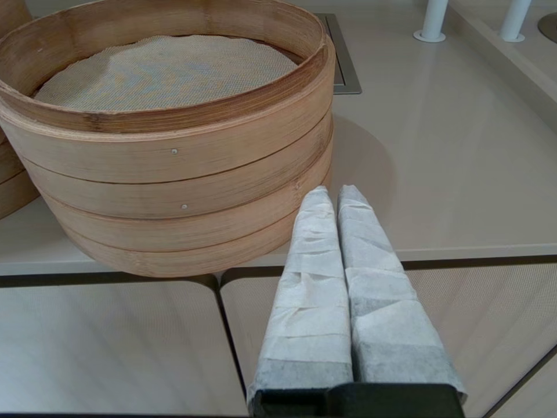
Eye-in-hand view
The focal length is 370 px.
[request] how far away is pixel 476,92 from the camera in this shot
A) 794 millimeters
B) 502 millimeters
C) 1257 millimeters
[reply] B) 502 millimeters
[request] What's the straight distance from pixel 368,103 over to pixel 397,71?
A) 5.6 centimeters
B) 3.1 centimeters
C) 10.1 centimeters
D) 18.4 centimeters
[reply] C) 10.1 centimeters
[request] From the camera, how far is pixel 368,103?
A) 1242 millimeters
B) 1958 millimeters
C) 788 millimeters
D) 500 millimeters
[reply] D) 500 millimeters
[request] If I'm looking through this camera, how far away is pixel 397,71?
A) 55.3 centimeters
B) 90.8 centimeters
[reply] A) 55.3 centimeters
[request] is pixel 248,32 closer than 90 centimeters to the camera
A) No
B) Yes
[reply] B) Yes
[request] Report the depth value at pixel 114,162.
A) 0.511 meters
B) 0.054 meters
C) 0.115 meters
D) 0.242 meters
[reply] D) 0.242 meters
